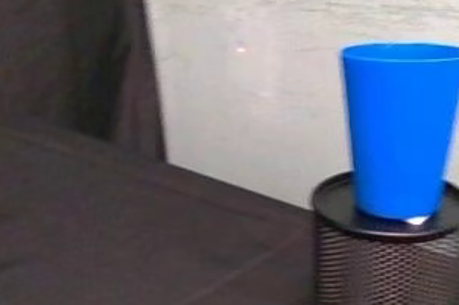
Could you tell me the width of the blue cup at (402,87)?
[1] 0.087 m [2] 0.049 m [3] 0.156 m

[2]

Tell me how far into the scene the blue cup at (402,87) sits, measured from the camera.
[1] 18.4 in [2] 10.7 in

[2]

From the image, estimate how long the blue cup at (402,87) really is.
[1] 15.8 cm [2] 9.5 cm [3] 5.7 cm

[2]

